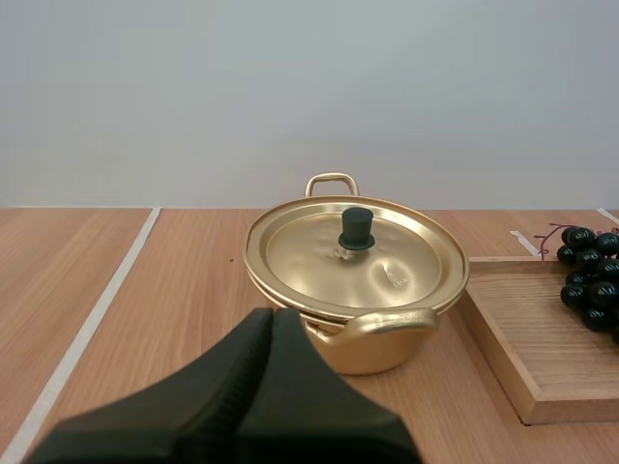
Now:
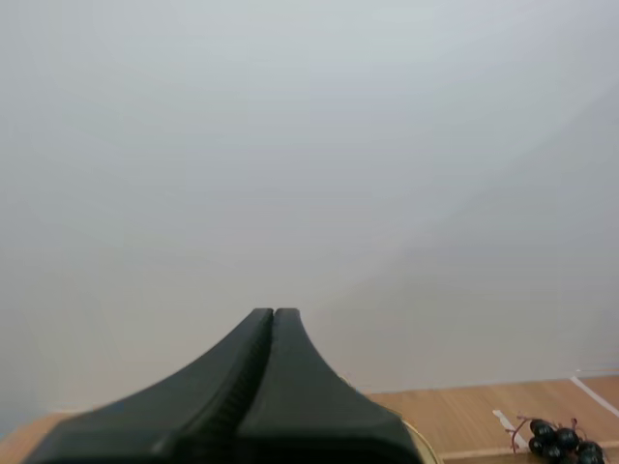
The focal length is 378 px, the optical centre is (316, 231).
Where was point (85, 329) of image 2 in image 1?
[22, 101]
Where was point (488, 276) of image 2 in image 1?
[538, 70]
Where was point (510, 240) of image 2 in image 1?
[580, 16]
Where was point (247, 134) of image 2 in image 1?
out of view
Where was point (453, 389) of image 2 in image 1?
[466, 210]
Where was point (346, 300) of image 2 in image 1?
[356, 86]
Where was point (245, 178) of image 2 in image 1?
out of view
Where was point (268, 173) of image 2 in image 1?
out of view
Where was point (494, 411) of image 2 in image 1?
[512, 231]
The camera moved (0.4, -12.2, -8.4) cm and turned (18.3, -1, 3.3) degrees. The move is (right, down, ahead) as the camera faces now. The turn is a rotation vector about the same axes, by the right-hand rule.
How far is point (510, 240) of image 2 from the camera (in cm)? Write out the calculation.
Match in image 1: (580, 16)
Lens distortion: small
Corrected for the turn = (580, 16) rotated by (-18.3, 1, -3.3) degrees = (549, 141)
Parallax in y = 141 - 240 = -99 px
Pixels from centre = 141 - 231 = -90 px
Depth = (focal length * move down - pixels from centre * move ahead) / parallax = (378 * (-12.2) - (-90) * (-8.4)) / (-99) = (-4611.6 - 756) / (-99) = -5367.6 / (-99) = 54.2 cm
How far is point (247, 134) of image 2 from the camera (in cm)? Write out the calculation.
Match in image 1: out of view, so can't triangulate
Depth: about 46.2 cm
